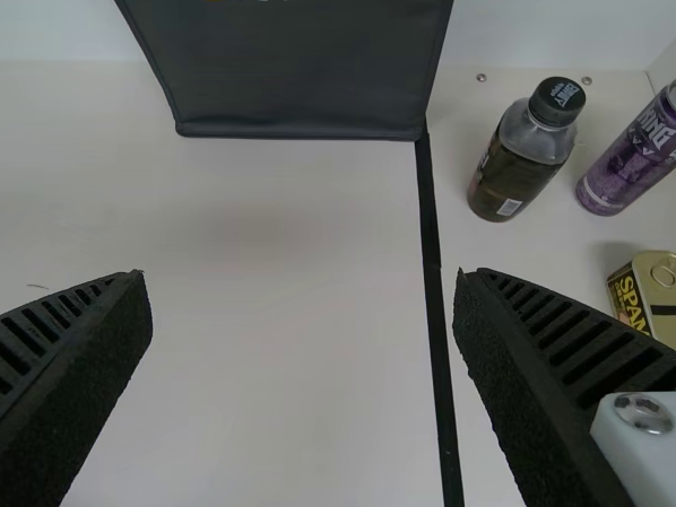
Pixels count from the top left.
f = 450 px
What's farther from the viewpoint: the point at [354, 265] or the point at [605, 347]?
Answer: The point at [354, 265].
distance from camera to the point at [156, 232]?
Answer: 485 mm.
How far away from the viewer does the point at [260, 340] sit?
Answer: 437 mm.
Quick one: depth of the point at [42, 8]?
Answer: 524 mm.
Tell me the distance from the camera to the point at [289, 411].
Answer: 409 mm.
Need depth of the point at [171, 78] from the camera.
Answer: 465 mm.
